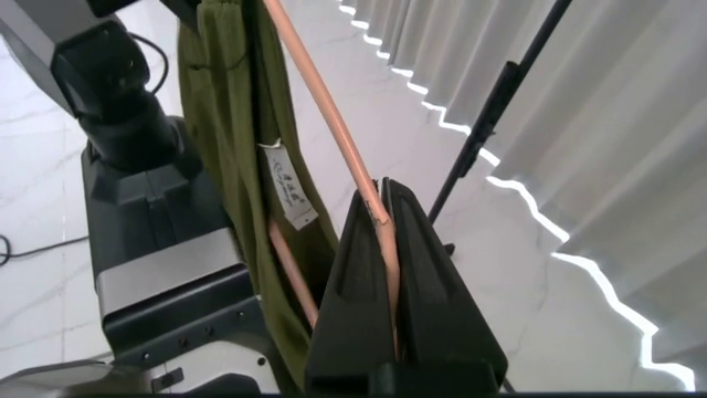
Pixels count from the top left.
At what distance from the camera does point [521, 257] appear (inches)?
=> Approx. 51.3 inches
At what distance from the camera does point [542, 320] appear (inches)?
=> Approx. 45.4 inches
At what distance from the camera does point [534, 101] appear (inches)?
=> Approx. 52.3 inches
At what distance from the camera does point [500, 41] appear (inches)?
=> Approx. 55.4 inches
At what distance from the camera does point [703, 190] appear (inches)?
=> Approx. 37.6 inches
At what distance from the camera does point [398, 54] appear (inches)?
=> Approx. 75.8 inches
